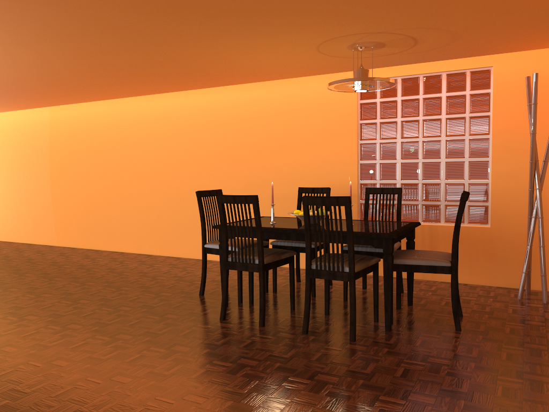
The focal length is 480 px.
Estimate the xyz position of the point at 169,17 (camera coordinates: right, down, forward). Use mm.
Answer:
(-524, -939, 2377)

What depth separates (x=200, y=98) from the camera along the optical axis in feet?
16.3

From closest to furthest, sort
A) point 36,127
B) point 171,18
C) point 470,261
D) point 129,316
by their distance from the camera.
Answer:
point 171,18 < point 129,316 < point 470,261 < point 36,127

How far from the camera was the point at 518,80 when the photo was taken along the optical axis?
358 centimetres

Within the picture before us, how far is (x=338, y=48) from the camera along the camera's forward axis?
3023mm

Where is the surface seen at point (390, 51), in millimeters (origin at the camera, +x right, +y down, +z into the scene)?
(764, -1019, 3143)

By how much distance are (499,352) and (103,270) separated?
3592 mm

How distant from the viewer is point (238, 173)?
15.8 ft

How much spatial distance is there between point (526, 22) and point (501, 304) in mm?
1825

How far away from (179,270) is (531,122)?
3213mm

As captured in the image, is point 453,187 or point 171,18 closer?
point 171,18

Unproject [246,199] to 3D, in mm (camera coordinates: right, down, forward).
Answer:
(-164, -40, 2831)

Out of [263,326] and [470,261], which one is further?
[470,261]

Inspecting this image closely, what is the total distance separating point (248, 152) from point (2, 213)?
4.14m

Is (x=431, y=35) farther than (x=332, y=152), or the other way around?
(x=332, y=152)

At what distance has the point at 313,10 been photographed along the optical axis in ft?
7.57

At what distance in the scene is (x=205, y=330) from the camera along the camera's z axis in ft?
9.33

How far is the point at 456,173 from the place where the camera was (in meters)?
3.85

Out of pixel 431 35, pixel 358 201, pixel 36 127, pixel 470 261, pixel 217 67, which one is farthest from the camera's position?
pixel 36 127

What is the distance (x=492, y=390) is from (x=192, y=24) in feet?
7.38

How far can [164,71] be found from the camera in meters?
3.65

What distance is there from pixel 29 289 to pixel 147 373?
2.20m

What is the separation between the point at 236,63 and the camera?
11.2 feet
